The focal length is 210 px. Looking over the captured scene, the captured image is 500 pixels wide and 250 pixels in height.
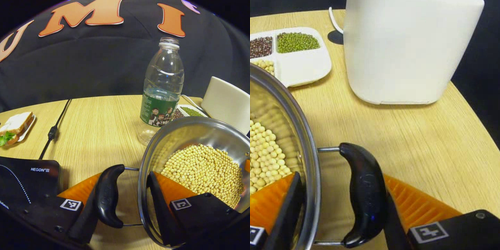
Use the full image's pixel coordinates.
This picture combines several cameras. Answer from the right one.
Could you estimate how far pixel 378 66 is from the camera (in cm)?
19.5

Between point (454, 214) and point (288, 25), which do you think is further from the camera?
point (288, 25)

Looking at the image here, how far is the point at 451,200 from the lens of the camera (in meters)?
0.189

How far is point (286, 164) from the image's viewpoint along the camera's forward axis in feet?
0.557

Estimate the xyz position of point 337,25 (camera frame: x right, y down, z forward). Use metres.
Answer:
(-0.070, -0.228, 0.367)

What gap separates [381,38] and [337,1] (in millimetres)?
419

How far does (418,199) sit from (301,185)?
0.243 feet

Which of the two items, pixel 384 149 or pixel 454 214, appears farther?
pixel 384 149

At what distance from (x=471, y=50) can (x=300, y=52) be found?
58.2 cm

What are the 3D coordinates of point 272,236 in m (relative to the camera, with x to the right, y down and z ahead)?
(-0.040, 0.058, 0.070)

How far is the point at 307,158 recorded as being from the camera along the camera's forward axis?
115 mm

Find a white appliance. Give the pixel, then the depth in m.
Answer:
[410,33], 0.165 m

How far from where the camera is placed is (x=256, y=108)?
0.175 metres

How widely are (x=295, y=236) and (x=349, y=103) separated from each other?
0.180 m

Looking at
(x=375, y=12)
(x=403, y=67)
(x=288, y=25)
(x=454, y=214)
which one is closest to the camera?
(x=454, y=214)

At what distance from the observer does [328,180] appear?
180 millimetres

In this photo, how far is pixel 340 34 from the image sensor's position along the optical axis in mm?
344

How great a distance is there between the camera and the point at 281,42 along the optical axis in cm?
27.9
